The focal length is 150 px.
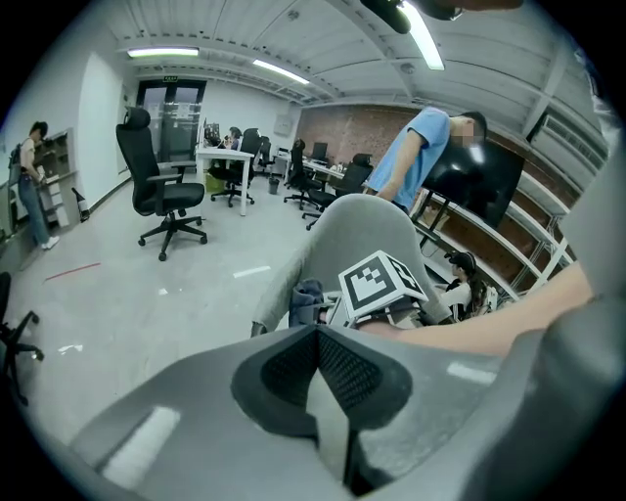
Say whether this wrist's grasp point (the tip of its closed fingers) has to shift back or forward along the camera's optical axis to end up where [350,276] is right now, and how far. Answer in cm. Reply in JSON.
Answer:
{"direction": "forward", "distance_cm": 6.2}

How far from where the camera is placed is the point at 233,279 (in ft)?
3.025

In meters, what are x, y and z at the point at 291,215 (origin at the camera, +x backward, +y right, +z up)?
(-2.099, -0.327, 0.528)

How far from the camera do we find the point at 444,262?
1.787m

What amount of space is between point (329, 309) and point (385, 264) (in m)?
0.094

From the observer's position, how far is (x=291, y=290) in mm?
264

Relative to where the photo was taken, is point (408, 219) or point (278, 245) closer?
point (408, 219)

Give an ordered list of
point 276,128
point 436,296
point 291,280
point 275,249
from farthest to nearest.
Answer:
point 276,128 → point 275,249 → point 436,296 → point 291,280

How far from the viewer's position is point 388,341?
7.3 cm

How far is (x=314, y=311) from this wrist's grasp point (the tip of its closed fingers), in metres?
0.100

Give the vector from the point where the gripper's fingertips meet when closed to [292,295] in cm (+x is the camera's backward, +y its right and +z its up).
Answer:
(-15.5, -4.8, -2.7)

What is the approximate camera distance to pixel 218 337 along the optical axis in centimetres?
60.4

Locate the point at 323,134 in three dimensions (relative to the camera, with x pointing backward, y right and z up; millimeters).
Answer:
(-3269, 232, 3088)

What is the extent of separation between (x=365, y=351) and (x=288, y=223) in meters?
1.869

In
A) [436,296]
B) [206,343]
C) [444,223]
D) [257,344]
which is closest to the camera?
[257,344]

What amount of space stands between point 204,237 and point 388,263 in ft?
4.536

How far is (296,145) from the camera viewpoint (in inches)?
82.44

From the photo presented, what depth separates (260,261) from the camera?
44.96 inches

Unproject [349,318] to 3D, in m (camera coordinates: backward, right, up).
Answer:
(-0.143, 0.036, -0.069)

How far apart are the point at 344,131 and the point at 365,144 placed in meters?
0.707

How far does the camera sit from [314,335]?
0.321ft

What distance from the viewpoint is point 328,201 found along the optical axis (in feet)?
5.416

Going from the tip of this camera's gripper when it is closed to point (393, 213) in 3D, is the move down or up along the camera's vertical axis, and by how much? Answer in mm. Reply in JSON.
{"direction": "up", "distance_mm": 148}

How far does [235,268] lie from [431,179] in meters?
1.926

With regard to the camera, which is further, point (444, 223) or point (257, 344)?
point (444, 223)

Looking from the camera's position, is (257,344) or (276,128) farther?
(276,128)

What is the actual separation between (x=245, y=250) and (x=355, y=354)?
50.91 inches
